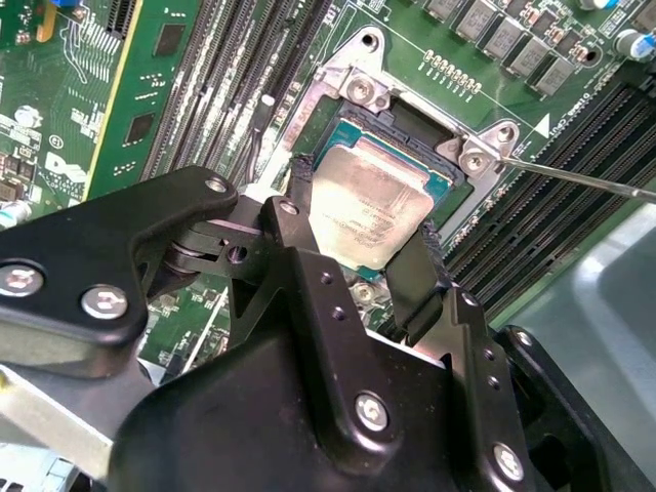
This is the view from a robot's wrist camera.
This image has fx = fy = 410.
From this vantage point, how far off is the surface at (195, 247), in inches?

around 3.9 in

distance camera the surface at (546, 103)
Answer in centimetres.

around 13.3 cm

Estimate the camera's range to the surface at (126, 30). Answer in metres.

around 0.118 m

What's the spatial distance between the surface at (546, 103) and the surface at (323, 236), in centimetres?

around 8.8 cm

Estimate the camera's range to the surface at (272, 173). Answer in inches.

around 6.0 in

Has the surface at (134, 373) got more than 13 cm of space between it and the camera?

no

